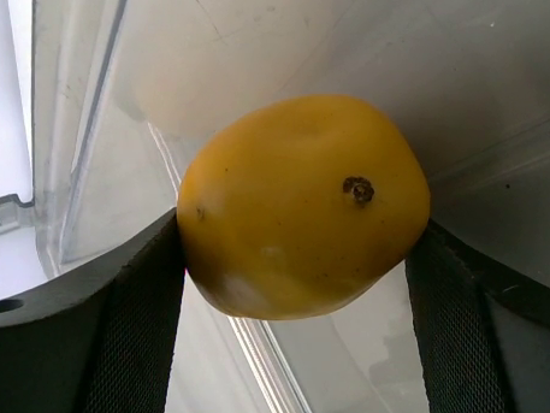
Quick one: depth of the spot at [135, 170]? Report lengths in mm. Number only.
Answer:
395
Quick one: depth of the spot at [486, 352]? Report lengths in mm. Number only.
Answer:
83
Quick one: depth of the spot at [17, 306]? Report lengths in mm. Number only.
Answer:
76
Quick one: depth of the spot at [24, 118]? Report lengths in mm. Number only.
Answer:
690
